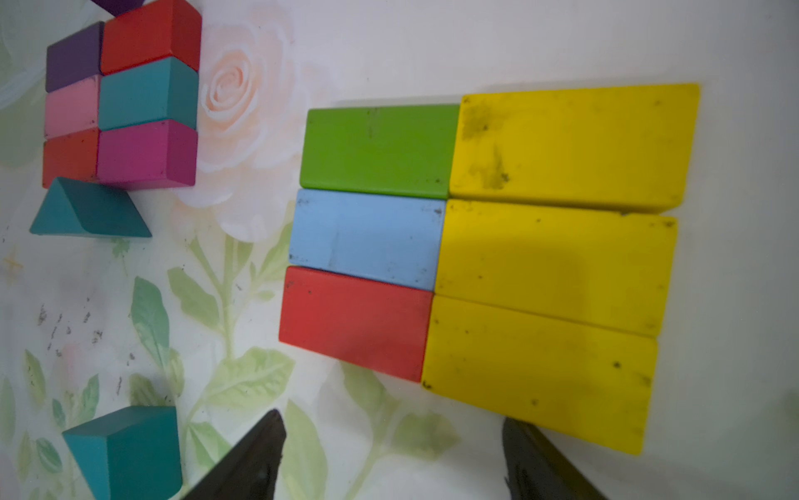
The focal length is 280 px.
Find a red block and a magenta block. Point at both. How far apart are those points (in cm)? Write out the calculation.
Red block: pixel (356, 320), depth ≈ 10.5 cm
Magenta block: pixel (148, 153), depth ≈ 14.9 cm
Difference in the image plane ≈ 13.8 cm
Depth difference = 14.9 − 10.5 = 4.4 cm
Total distance = √(difference in the image plane² + depth difference²) = √(13.8² + 4.4²) = 14.5 cm
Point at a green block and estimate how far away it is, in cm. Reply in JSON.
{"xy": [373, 150], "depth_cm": 10.4}
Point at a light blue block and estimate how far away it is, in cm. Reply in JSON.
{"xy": [373, 236], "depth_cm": 10.3}
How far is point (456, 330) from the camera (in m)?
0.09
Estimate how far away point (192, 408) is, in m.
0.16
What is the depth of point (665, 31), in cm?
8.6
